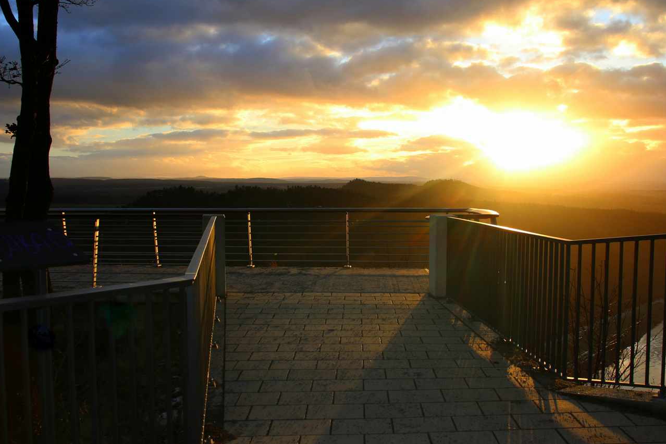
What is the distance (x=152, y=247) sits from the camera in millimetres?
10124

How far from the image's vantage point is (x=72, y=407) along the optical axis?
2.17 meters

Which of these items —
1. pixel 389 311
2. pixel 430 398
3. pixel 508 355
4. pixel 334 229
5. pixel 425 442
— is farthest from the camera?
pixel 334 229

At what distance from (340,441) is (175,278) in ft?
4.76

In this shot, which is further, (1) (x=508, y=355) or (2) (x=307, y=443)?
(1) (x=508, y=355)

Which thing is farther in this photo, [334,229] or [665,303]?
[334,229]

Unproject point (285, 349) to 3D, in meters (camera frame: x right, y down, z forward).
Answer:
(-0.45, 1.23, 4.90)

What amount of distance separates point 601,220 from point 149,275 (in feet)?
177

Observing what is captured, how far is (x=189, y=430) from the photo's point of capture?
2.64m

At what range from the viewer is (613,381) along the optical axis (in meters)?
4.04

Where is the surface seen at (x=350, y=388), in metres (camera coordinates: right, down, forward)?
(0.14, 1.30, 3.96)

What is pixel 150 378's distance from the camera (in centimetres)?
247

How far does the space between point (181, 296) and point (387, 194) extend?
5885cm

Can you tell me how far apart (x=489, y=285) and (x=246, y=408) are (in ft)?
9.57

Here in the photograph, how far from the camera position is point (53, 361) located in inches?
291

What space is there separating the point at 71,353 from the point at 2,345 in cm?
26

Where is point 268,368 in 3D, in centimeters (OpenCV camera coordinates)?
(-56, 127, 440)

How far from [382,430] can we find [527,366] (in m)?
1.72

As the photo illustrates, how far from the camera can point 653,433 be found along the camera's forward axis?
3.14 meters

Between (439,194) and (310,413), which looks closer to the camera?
(310,413)

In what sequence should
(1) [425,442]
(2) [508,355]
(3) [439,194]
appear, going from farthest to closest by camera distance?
(3) [439,194], (2) [508,355], (1) [425,442]

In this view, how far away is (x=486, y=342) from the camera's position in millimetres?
5039

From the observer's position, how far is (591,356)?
11.6ft
